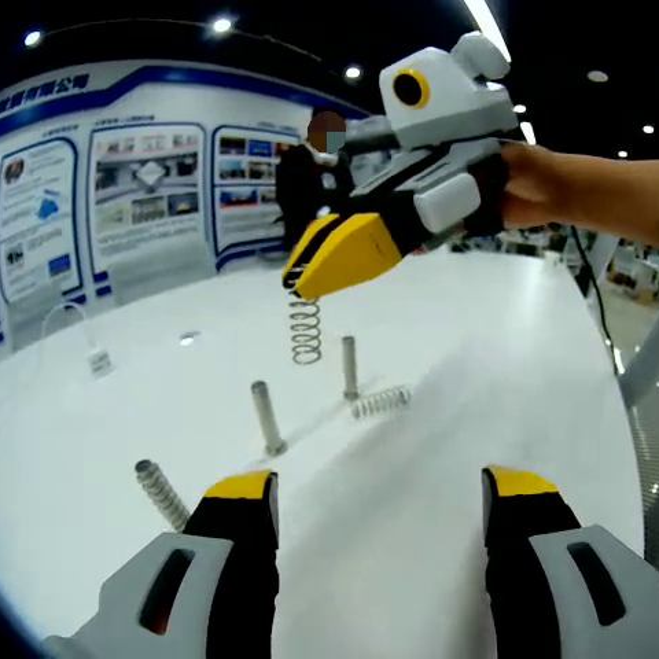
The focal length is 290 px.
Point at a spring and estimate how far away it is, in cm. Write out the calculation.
Position in the image: (394, 397)
Opposite edges: (352, 410), (409, 393)
Apparent size = √((409 - 352)² + (410 - 393)²) = 59 px
Actual size ≈ 5.3 cm
Depth = focal length × actual size / apparent size = 290 × 5.3 / 59 = 26.1 cm
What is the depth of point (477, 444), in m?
0.202
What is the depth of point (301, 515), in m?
0.148
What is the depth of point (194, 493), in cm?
15.1
